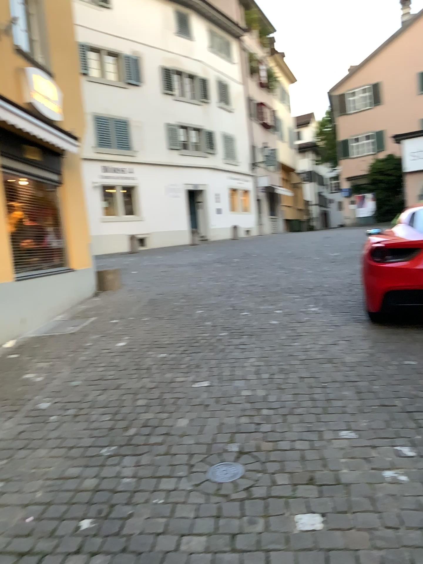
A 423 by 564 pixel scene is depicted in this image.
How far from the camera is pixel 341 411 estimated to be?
300cm

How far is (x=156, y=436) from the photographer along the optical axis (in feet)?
9.55

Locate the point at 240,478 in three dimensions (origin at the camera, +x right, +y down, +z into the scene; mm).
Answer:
(149, 1016, 2365)

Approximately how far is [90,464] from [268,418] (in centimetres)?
112

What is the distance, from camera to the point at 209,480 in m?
2.38

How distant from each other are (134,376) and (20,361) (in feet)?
4.79

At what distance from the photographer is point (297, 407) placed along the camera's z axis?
3127 millimetres

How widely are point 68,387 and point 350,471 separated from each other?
2.44 meters

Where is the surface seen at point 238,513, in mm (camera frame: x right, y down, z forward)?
(122, 1056, 2094)

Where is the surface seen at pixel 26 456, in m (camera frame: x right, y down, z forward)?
(-1.10, 1.08, 2.82)

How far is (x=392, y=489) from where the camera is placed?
2.17m

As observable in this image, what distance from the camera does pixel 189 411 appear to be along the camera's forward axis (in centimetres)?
322

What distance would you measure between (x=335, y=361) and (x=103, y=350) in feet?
7.69

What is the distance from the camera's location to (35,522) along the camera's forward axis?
7.08ft

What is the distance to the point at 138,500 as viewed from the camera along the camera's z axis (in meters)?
2.27

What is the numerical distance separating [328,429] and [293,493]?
2.21 feet

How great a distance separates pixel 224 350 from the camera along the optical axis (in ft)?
14.9
